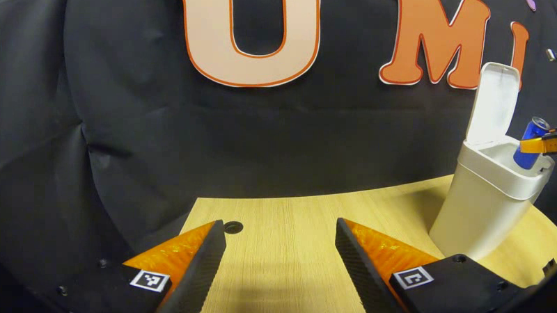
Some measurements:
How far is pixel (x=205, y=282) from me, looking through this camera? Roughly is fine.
about 10 cm
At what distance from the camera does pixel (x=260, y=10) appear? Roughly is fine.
about 34 cm
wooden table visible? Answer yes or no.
yes
